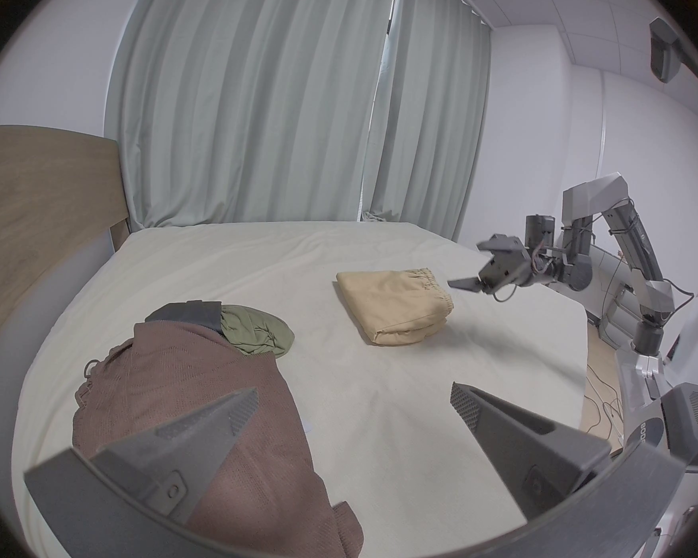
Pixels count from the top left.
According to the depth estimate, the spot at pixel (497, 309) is 557mm from the camera.
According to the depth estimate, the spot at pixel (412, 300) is 457mm from the camera.
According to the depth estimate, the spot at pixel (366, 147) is 1267mm from the camera.
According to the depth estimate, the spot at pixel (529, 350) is 397mm from the camera.
